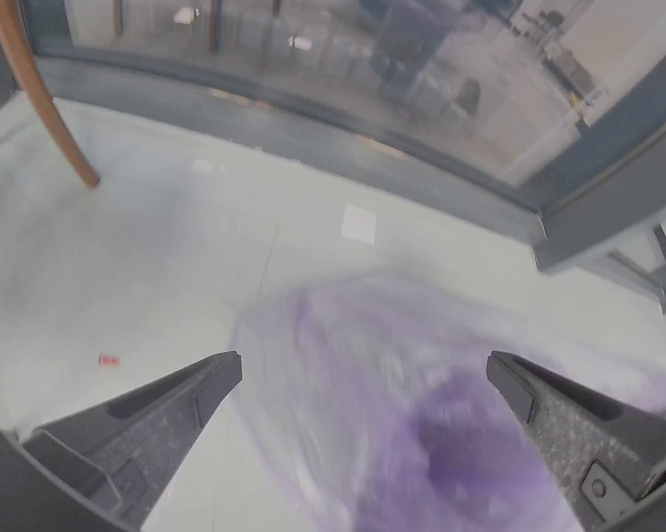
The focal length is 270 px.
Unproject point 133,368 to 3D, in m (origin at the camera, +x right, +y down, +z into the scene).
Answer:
(-0.262, 0.142, 0.301)

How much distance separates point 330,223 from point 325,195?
58 millimetres

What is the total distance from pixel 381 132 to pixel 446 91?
0.16 meters

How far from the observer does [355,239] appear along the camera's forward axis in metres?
0.47

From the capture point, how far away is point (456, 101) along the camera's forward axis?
15.80 inches

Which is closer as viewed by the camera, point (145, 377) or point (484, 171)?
point (145, 377)

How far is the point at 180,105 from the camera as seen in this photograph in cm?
40.2

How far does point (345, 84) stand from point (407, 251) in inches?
13.38

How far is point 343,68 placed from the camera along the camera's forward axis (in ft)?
1.28

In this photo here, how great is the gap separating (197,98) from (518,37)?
583 millimetres

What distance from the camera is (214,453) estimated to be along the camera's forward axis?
297 mm

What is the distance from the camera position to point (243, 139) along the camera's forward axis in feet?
1.46

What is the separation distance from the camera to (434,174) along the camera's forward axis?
1.753 feet

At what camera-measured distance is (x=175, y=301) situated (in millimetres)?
346

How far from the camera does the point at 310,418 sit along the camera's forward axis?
0.35 m

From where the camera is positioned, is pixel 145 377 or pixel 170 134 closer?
pixel 145 377

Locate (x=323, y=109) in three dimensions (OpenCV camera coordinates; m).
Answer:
(-0.022, -0.309, 0.474)

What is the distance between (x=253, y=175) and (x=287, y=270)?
0.610 feet

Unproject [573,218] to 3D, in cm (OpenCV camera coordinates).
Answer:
(57.3, -9.4, 48.0)

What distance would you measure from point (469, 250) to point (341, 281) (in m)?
0.32
